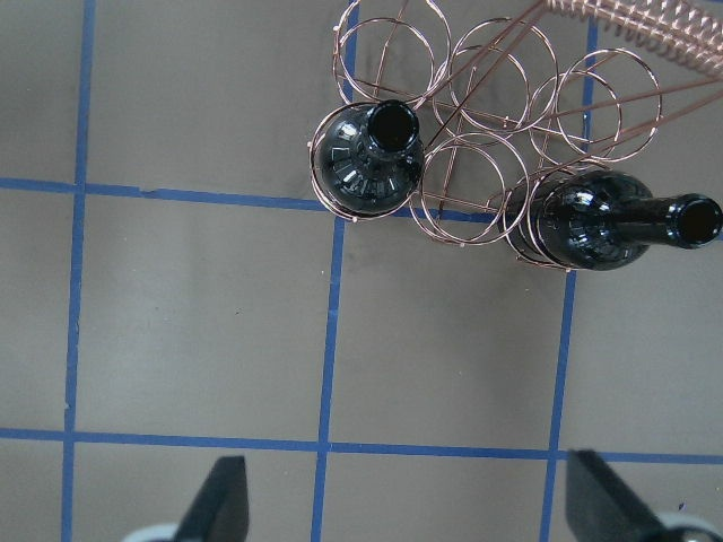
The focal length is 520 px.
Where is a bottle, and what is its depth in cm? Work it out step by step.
Position in the image: (595, 220)
Opposite edges: (615, 172), (615, 268)
Size in the image = 268 − 172 = 96 px
Real size ≈ 6.6 cm
Distance from the camera = focal length × real size / size in the image = 520 × 6.6 / 96 = 35.8 cm
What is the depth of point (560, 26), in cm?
51.4
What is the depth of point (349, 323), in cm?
51.8
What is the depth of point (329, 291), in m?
0.51
